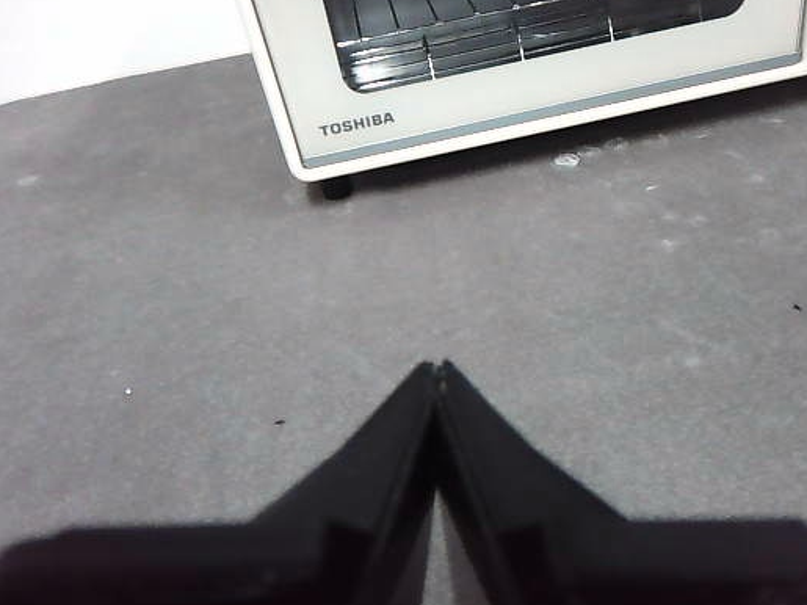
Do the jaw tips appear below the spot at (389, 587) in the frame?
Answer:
No
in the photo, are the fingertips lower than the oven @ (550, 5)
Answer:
Yes
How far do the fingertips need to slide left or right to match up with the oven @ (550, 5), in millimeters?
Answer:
Right by 61 millimeters
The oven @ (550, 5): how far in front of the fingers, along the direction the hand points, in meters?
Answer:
Approx. 0.282 meters
